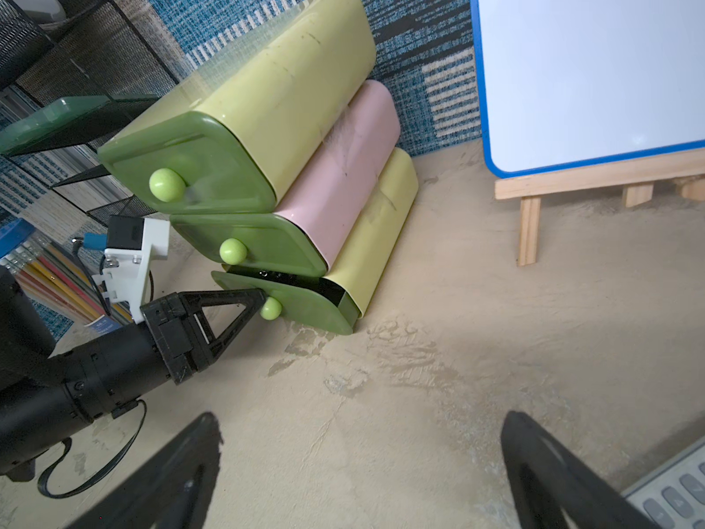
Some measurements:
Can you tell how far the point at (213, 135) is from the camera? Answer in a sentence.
It's about 18 cm away.
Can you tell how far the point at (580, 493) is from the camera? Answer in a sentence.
It's about 6 cm away.
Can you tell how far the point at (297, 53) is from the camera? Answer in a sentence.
It's about 21 cm away.
